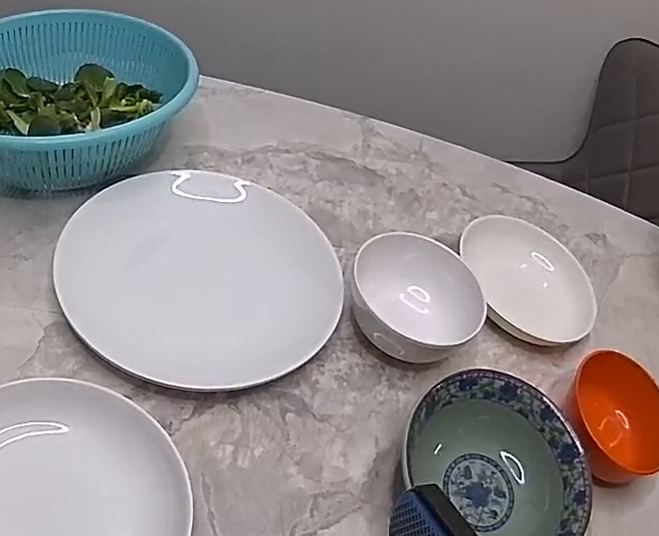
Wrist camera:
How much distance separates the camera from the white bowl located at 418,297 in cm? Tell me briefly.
Depth: 52.4 centimetres.

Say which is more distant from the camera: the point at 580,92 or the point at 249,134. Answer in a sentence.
It's the point at 580,92.

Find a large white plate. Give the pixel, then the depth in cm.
197,278, 48.8 centimetres

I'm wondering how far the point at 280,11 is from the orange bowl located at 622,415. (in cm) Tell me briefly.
Somewhere around 86.3 centimetres.

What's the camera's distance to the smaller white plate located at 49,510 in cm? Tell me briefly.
About 32.8 centimetres.

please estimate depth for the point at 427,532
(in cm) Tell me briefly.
Around 10.3 centimetres.

